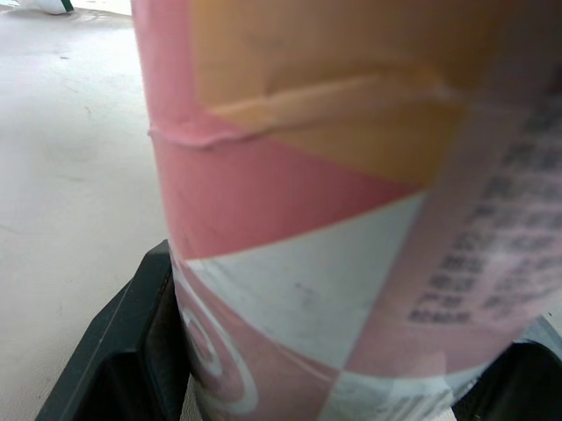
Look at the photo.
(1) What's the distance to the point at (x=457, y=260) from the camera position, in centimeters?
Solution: 4.7
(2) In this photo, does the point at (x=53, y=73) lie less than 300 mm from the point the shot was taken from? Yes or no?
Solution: yes
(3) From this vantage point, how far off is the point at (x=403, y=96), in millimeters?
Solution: 39
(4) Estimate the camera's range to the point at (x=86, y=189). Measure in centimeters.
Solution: 12.0
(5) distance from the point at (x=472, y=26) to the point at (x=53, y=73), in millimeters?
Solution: 208
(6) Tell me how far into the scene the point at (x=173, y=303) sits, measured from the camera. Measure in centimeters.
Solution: 6.6
